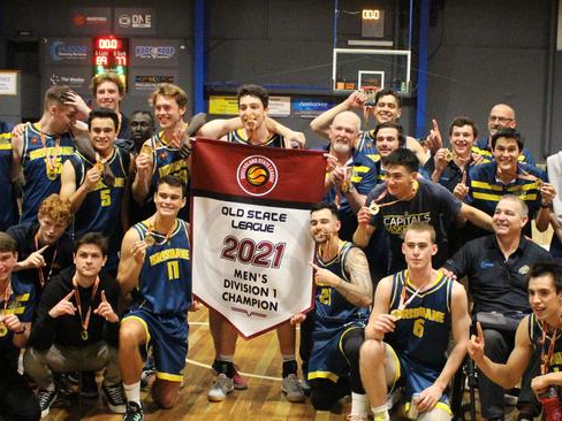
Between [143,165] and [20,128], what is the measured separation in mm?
888

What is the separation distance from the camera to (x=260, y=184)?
4.58m

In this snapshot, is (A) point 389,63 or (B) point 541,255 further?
(A) point 389,63

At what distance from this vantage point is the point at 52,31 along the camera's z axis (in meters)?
14.6

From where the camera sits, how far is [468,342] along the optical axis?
3.69 metres

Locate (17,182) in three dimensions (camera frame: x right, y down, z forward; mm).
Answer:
(-1732, -186, 4892)

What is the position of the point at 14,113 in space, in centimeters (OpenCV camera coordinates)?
(-505, -184, 1408)

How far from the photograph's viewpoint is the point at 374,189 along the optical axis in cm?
450

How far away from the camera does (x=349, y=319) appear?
4344 mm

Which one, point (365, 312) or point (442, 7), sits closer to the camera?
point (365, 312)

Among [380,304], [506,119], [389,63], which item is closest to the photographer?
[380,304]

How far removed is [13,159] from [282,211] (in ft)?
5.84

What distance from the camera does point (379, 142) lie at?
4615 mm

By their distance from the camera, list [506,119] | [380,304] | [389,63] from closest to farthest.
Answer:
[380,304] → [506,119] → [389,63]

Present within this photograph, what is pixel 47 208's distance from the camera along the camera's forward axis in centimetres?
425

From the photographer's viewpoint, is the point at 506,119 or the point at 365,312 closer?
the point at 365,312

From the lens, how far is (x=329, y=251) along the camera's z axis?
4.33 meters

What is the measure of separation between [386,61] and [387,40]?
1.53 feet

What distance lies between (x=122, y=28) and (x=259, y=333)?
1119 cm

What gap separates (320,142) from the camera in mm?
14029

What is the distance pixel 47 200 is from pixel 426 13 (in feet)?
35.7

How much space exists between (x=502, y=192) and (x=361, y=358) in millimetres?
1528

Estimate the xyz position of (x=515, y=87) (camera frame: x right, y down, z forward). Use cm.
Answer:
(456, -238, 1412)
